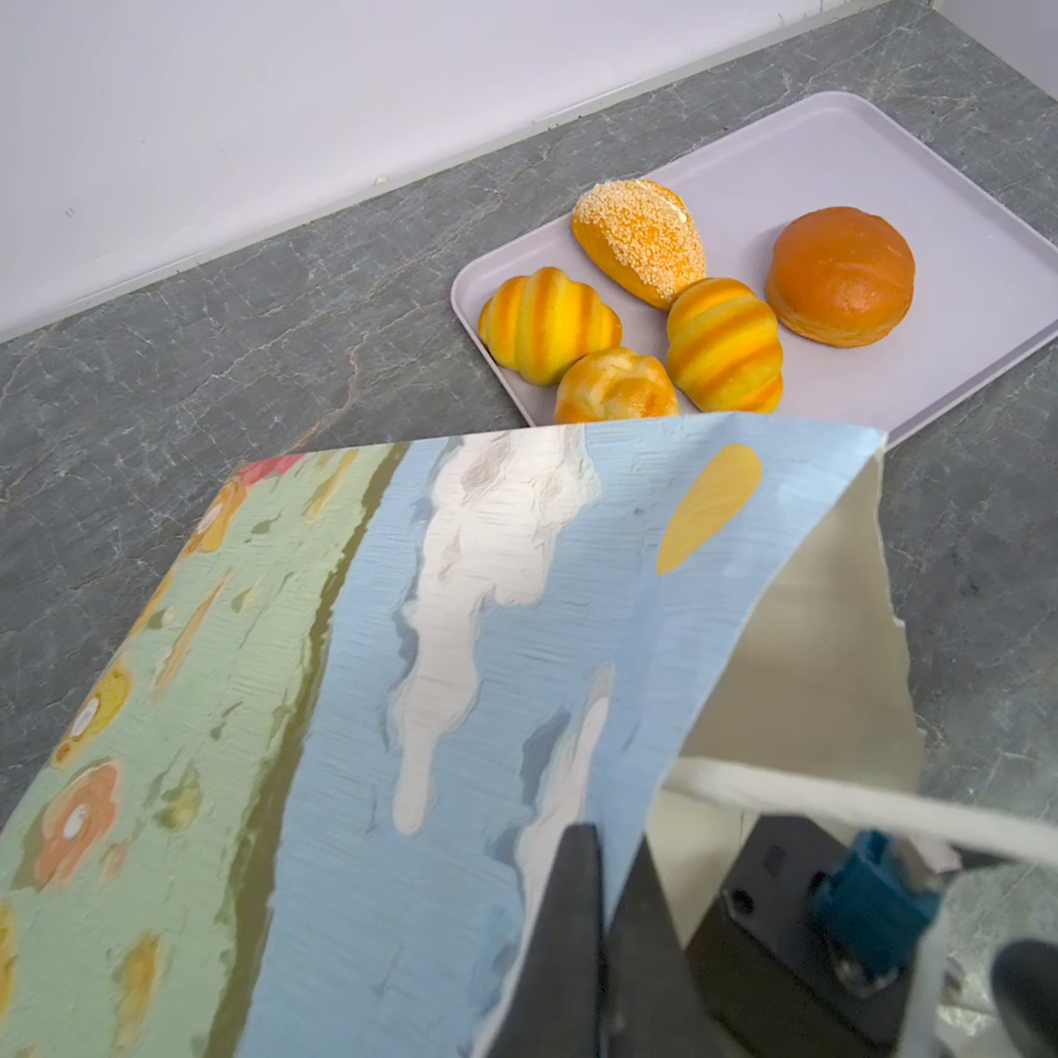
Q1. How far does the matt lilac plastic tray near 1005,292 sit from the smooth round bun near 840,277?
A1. approx 14.1 cm

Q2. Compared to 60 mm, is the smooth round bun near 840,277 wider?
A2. Yes

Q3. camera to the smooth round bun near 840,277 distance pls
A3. 37.5 cm.

